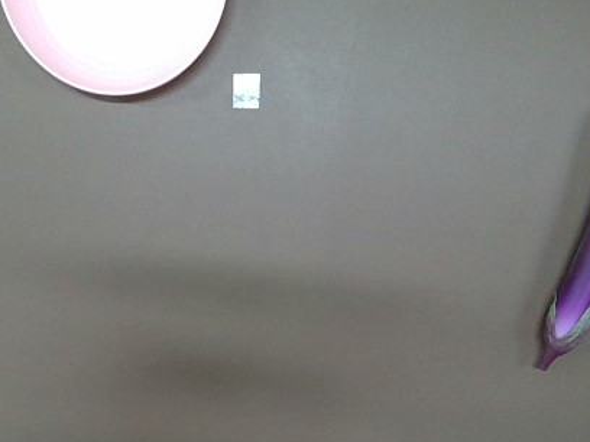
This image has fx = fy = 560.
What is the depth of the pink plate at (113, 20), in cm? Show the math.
Actual span ≈ 17.9 cm
Edges: (9, 22), (217, 22)
Span in the image = 217 - 9 = 208 px
Depth = focal length * actual span / span in the image = 560 * 17.9 / 208 = 48.2 cm
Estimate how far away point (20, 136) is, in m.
0.528
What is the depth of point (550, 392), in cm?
56.7
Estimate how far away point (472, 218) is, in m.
0.528
